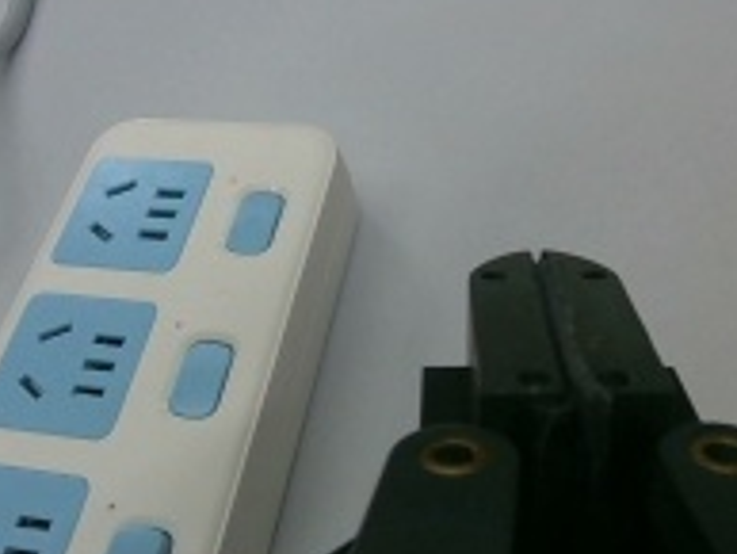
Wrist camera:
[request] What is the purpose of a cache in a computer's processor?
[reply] A cache stores frequently used data close to the processor so that it can be accessed more quickly.
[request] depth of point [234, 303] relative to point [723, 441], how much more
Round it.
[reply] 0.13 metres.
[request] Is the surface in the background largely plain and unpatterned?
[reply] Yes, it is plain.
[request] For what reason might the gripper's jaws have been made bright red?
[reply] The jaws are black, not red.
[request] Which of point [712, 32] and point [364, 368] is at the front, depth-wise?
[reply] Point [364, 368].
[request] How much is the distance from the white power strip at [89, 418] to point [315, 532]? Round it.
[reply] 0.06 metres.
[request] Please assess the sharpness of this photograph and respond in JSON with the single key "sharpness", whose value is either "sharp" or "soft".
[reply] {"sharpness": "soft"}
